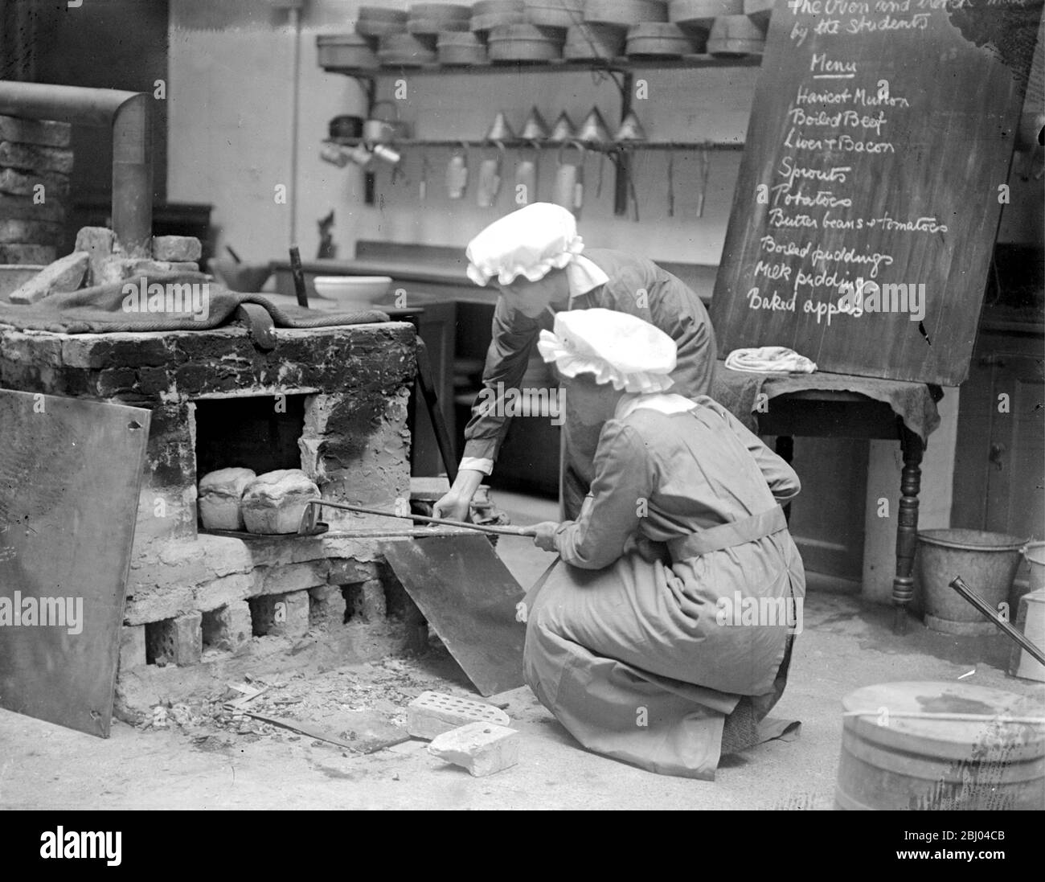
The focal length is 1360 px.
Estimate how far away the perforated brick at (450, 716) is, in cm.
387.9
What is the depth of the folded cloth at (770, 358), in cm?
497.3
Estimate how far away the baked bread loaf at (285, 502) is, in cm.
428.1
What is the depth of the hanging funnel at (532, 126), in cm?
692.2
